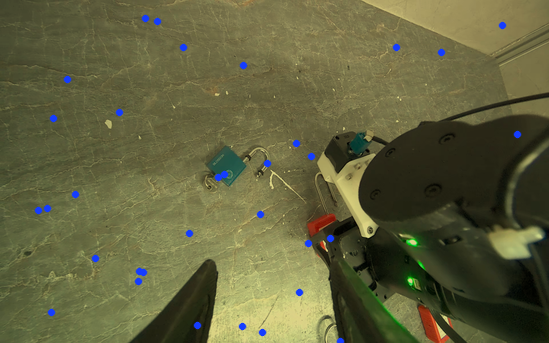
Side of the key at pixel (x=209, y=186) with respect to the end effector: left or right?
Left
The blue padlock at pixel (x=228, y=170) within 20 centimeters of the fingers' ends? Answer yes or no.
Yes
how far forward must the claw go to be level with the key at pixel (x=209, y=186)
14 centimeters
